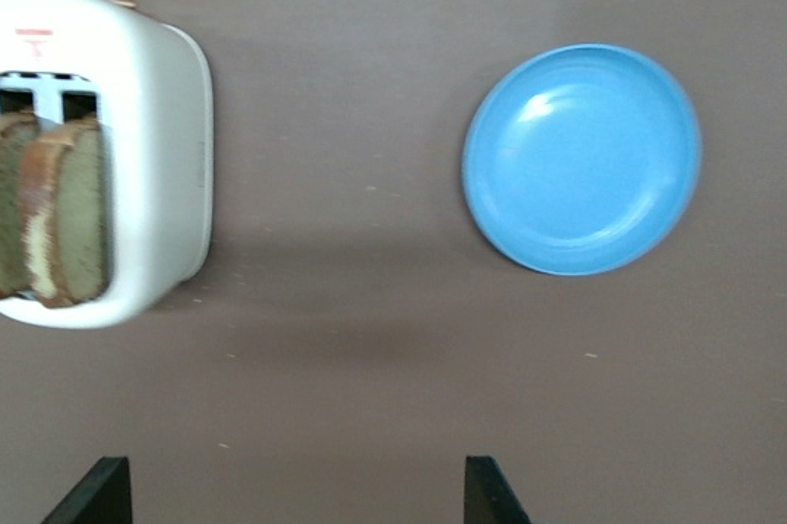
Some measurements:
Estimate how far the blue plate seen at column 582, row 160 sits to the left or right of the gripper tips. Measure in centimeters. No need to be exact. It comes to 23cm right.
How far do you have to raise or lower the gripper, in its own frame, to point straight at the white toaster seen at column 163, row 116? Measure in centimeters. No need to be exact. It's 14cm up.
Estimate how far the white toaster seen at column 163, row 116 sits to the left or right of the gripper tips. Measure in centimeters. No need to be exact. It comes to 11cm left.
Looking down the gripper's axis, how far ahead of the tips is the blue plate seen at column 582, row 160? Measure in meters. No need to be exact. The blue plate seen at column 582, row 160: 0.35m.
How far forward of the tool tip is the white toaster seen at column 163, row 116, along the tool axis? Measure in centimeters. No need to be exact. 23cm.
